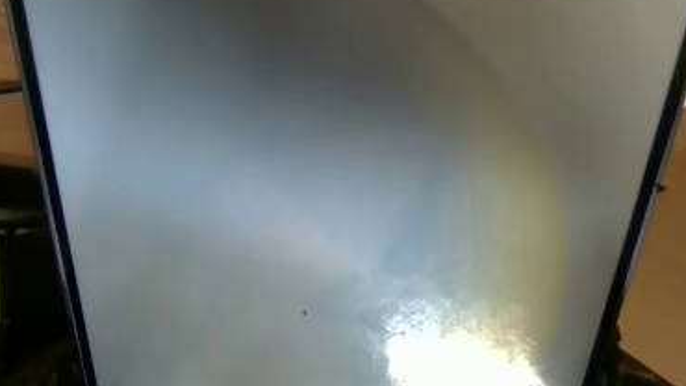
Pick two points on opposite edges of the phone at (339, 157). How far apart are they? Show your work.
True size ≈ 7.4 cm
Endpoints: (41, 157), (666, 157)
Size in the image = 666 − 41 = 625 px
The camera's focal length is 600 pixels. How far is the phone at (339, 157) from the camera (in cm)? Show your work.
Depth = focal length × true size / size in the image = 600 × 7.4 / 625 = 7.1 cm
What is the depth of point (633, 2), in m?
0.063
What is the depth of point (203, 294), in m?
0.078
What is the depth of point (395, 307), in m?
0.079
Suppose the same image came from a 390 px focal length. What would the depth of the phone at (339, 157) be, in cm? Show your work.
Depth = focal length × true size / size in the image = 390 × 7.4 / 625 = 4.6 cm
